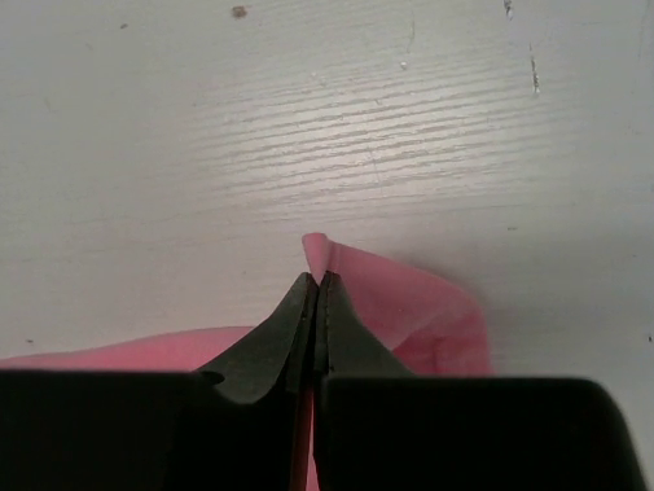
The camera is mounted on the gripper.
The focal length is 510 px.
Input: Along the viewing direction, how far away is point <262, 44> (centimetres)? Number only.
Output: 21.7
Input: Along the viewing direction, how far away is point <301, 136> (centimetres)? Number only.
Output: 21.7
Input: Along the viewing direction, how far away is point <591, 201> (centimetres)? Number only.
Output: 19.6
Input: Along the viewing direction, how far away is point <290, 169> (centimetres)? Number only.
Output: 21.9
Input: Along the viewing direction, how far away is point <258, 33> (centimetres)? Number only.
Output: 21.7
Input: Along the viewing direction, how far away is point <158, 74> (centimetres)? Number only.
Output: 22.8
